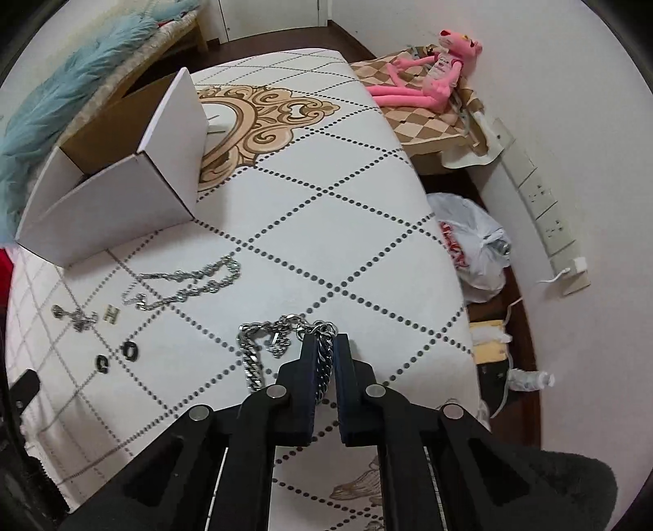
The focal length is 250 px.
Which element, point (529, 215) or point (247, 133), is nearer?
point (247, 133)

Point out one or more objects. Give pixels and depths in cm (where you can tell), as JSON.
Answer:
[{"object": "thick silver chain", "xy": [255, 360]}, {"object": "plastic bag", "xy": [469, 249], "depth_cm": 42.9}, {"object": "pink plush toy", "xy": [425, 78]}, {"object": "gold charm", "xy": [111, 313], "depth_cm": 13.4}, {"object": "thin silver chain", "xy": [184, 284]}]

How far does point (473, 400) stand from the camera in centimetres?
11.4

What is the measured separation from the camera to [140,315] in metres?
0.134

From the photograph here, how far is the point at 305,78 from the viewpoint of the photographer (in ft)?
0.721

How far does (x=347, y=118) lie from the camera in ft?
0.617

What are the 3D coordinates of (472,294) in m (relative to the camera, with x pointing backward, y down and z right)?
(-0.517, 0.040, 0.348)

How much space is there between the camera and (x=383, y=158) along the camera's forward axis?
17.0cm

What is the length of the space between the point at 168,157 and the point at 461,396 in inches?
8.65

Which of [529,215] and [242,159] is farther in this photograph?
[529,215]

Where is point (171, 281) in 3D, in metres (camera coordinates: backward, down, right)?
(-0.142, 0.003, -0.099)

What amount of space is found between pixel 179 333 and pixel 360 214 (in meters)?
0.134

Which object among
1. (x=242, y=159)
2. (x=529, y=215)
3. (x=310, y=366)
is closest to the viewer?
(x=310, y=366)

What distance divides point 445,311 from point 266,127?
0.655 ft

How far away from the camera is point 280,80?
0.720ft

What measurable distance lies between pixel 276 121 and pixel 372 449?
0.252 metres

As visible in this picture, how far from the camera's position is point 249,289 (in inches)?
5.49

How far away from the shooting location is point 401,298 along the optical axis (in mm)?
136
